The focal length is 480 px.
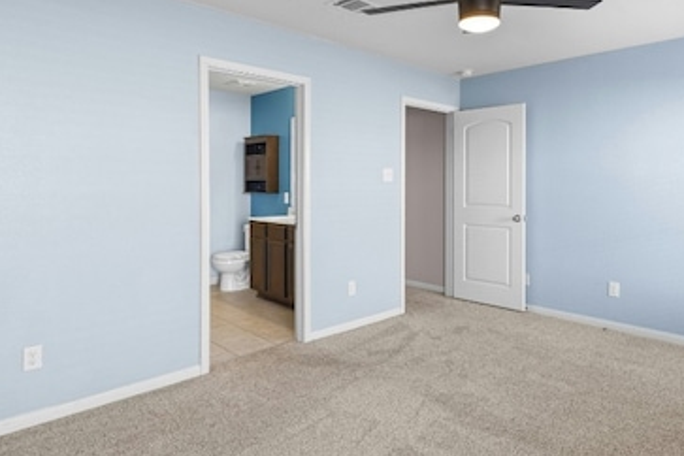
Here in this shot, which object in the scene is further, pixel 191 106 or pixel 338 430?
pixel 191 106

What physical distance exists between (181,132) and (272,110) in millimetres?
2760

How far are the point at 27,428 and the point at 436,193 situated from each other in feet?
14.0

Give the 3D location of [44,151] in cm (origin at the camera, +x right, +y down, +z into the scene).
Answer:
(-156, -42, 273)

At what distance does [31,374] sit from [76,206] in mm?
894

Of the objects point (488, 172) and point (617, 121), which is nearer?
point (617, 121)

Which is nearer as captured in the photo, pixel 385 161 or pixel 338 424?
pixel 338 424

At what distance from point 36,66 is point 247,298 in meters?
3.30

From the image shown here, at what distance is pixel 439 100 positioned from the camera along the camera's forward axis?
4956 mm

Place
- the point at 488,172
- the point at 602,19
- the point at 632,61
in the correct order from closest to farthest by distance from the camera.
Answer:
the point at 602,19
the point at 632,61
the point at 488,172

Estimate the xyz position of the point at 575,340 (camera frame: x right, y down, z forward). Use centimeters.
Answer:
(195, 91, 388)

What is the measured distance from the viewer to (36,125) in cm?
269

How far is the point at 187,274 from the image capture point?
3299mm

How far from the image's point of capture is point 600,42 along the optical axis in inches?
145

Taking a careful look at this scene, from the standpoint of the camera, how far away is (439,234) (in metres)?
5.68

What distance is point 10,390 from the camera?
2.73 meters

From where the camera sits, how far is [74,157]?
282 cm

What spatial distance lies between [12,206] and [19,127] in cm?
41

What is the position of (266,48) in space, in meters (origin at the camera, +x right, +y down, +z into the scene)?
(-0.54, -1.35, 3.56)

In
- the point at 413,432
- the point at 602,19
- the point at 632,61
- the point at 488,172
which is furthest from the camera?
the point at 488,172

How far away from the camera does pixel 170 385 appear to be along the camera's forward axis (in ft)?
10.7

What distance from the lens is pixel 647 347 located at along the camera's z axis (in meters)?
3.67

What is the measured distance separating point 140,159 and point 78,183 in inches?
14.3
